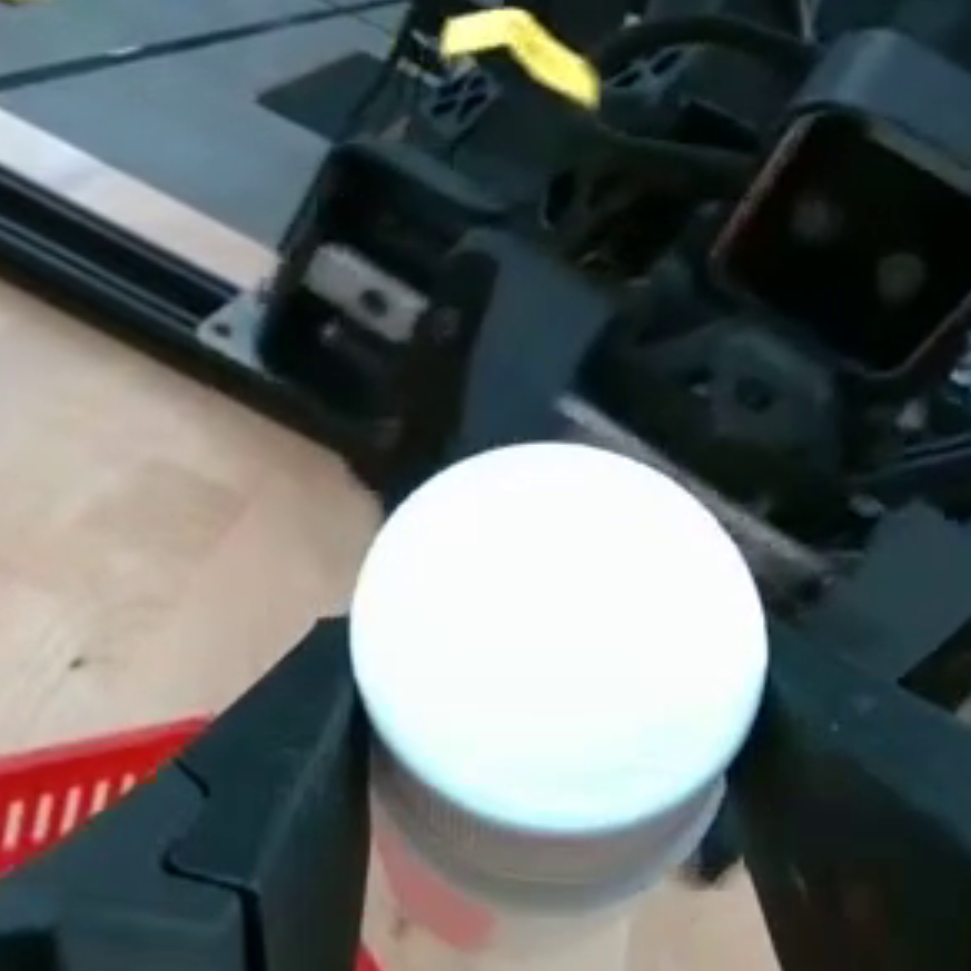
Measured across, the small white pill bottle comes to 33 mm.
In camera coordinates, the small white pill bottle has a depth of 90 mm.
